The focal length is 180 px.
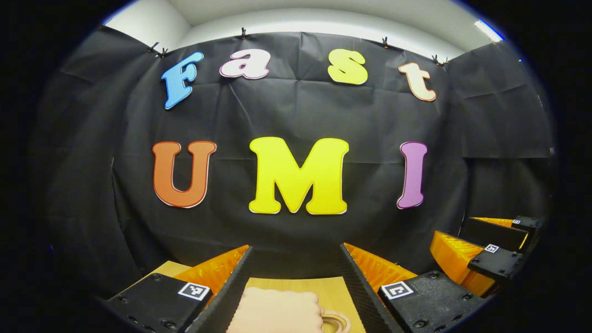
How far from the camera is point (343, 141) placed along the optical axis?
0.585 m

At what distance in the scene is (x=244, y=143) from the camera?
22.52 inches

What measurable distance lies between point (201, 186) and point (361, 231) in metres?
0.603

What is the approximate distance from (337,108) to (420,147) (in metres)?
0.386

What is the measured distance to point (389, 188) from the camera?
0.581 metres

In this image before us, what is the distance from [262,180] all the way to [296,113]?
280 mm

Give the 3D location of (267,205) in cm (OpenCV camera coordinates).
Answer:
(-9.4, 14.5, 55.1)

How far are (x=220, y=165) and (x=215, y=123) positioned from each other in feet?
0.581

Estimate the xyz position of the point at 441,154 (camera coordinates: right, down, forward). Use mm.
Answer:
(628, -66, 568)

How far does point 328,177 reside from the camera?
0.571 meters

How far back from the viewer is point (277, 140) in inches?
22.56

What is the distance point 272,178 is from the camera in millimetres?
559

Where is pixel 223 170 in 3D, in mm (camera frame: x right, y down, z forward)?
(-247, 16, 561)

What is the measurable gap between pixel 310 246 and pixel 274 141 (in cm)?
42.9

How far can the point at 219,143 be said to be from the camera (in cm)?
56.8

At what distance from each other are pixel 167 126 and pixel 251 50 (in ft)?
1.616

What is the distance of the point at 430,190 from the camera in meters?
0.590

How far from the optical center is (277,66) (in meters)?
0.564
